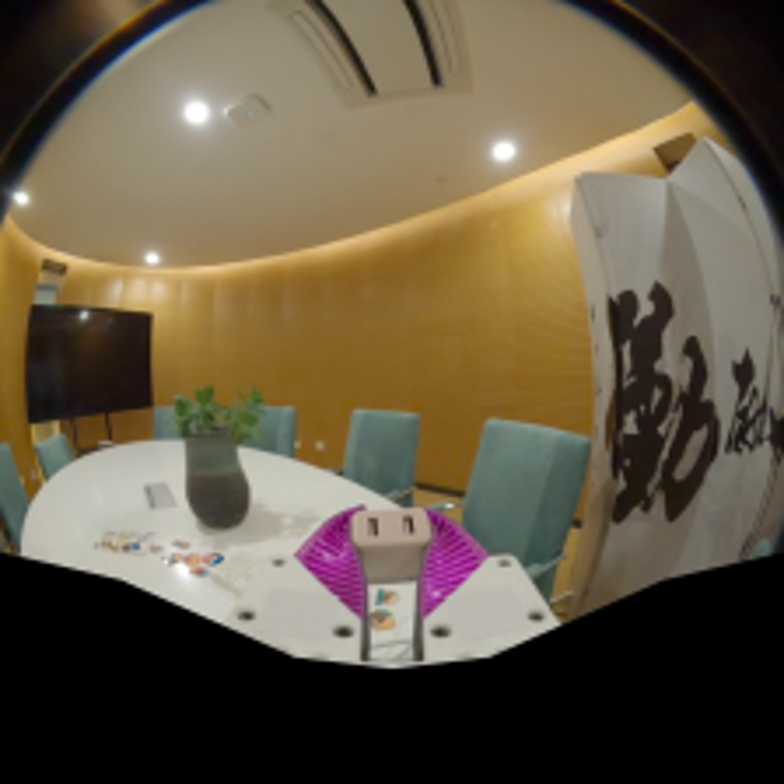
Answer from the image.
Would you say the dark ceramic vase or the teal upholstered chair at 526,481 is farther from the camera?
The teal upholstered chair
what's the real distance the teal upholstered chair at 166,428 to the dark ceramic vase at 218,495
Approximately 69.2 inches
